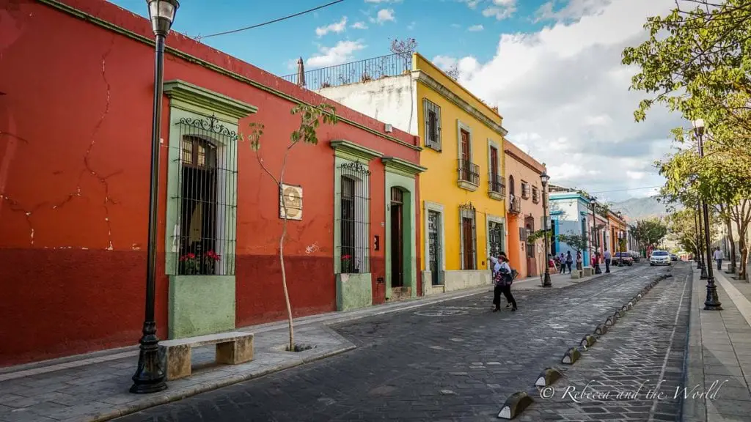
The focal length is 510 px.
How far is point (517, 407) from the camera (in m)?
4.223
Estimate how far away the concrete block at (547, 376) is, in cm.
525.0
